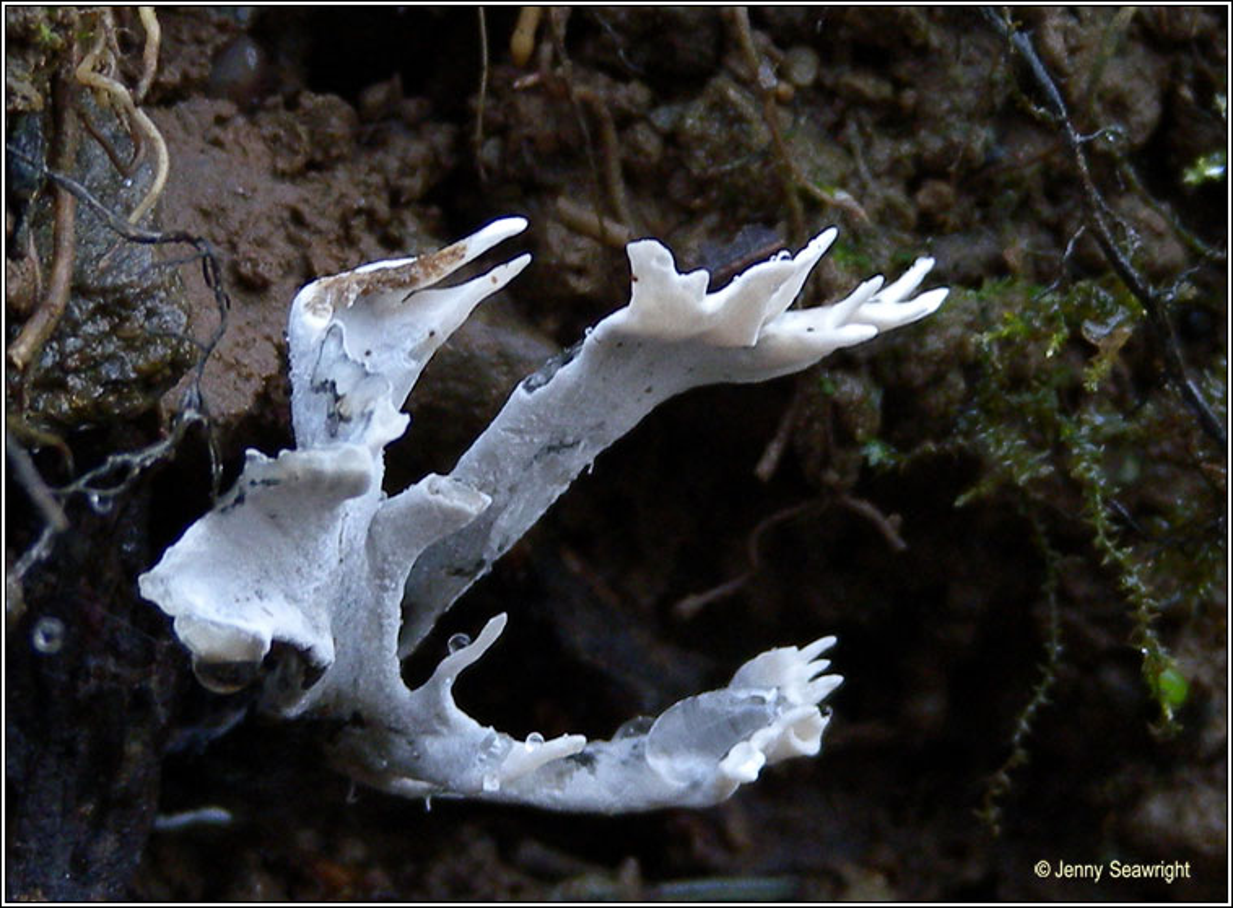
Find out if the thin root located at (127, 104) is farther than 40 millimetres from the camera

yes

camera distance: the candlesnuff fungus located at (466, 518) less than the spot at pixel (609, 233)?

yes

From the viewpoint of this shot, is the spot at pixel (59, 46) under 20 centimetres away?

yes

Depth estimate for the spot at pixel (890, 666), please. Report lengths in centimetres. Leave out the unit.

13.3

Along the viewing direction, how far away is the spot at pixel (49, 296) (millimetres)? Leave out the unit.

88

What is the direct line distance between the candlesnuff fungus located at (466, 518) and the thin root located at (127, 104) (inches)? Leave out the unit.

1.1

